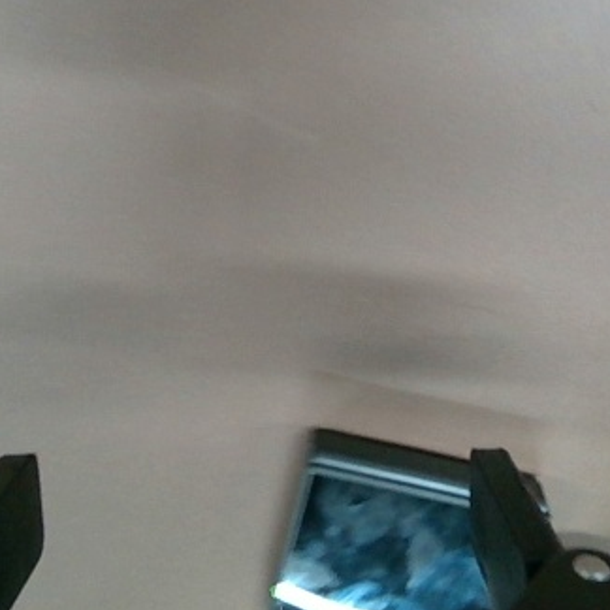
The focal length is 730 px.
[request] Ignoring left-right and up-down, how far ahead of the fingers along the gripper's pointing direction is the phone at 401,563? Reply in plain English.
[reply] 54 millimeters more.
[request] Estimate the left/right move needed to align the gripper with the phone at 401,563. Reply in plain English.
[reply] 42 millimeters right.
